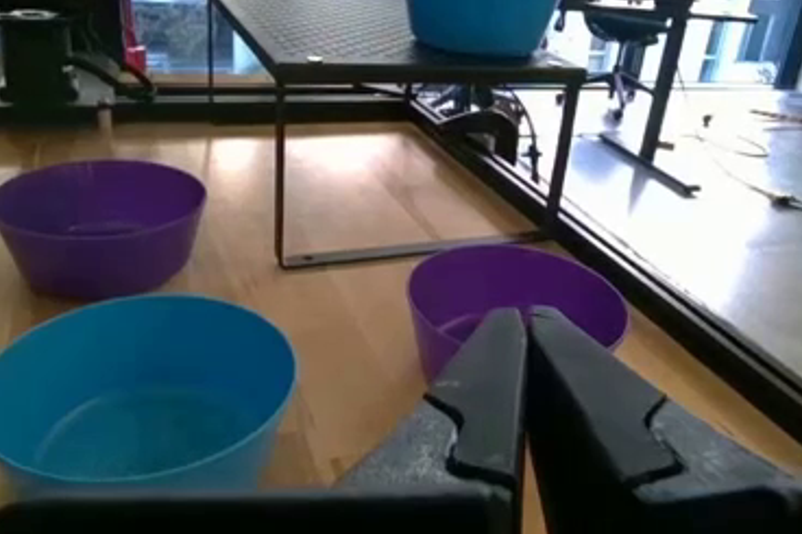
Is the round bowl seen at 476,280 within a radius of 800 mm around the gripper fingertips?
(A) Yes (B) No
Answer: A
Please give the horizontal and the vertical move that line up the jaws with the blue bowl seen at 131,399.
(A) right by 163 mm, then up by 137 mm (B) left by 163 mm, then up by 137 mm (C) right by 163 mm, then down by 137 mm (D) left by 163 mm, then down by 137 mm
Answer: D
how far in front of the tool tip is the purple plastic bowl seen at 79,214, along the approach
(A) 508 mm (B) 341 mm
Answer: B
Tell me the sideways distance I'd have to cover to line up with the purple plastic bowl seen at 79,214.
(A) right by 264 mm (B) left by 264 mm
Answer: B
